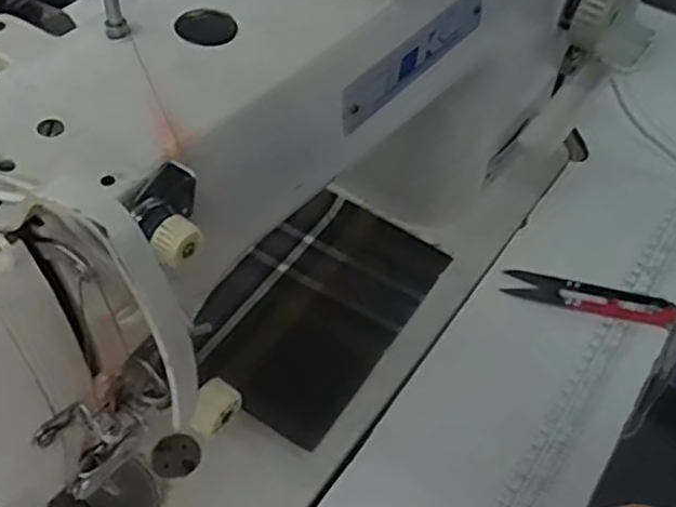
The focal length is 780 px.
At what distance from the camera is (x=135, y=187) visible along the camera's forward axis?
0.222 m

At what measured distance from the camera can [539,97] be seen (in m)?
0.543

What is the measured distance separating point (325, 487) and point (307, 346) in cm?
8.3

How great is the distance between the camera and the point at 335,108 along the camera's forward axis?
0.968 feet

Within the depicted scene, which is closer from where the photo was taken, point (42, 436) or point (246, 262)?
point (42, 436)

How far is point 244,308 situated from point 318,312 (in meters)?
0.044

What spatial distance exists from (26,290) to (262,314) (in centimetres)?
25.2

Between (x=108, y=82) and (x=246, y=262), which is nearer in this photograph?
(x=108, y=82)

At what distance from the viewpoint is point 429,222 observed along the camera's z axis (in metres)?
0.505

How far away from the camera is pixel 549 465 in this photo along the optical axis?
0.414m

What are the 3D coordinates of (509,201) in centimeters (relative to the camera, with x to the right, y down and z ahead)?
(12.2, -3.7, 55.2)

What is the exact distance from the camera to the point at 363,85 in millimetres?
302

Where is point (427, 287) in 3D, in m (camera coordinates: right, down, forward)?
(0.056, 0.021, 0.485)

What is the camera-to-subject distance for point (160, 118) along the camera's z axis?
238 millimetres

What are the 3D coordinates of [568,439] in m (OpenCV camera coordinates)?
(0.126, 0.102, 0.424)

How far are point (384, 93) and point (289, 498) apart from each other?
0.206 metres

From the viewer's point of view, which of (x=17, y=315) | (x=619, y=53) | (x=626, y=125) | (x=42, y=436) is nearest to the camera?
(x=17, y=315)

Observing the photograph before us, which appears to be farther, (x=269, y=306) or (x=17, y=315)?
(x=269, y=306)

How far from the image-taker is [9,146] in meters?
0.226

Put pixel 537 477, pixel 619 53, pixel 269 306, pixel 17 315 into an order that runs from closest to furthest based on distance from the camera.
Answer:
pixel 17 315 < pixel 537 477 < pixel 269 306 < pixel 619 53

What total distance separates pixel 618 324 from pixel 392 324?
0.449 feet

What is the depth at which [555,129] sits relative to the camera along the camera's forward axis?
0.594 meters

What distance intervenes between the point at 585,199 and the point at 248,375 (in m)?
0.317
